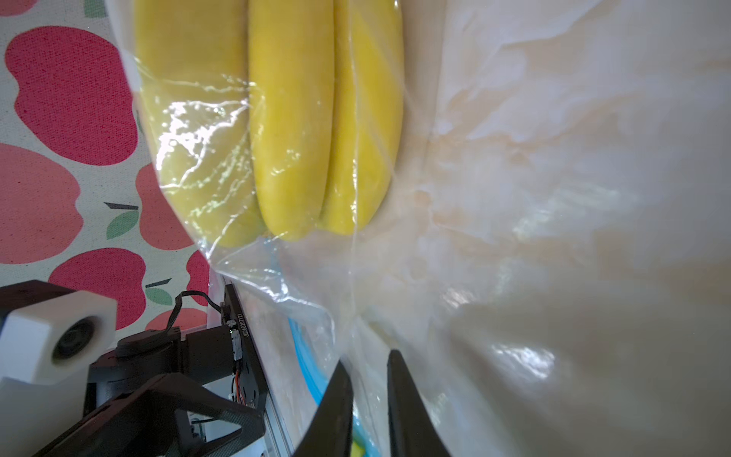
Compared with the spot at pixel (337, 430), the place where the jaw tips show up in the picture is higher.
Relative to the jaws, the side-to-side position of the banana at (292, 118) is 2.7 centimetres left.
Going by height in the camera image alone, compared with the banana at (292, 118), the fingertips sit lower.
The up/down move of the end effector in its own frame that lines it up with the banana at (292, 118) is 7.8 centimetres up.
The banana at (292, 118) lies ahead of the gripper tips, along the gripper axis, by 3.4 centimetres.
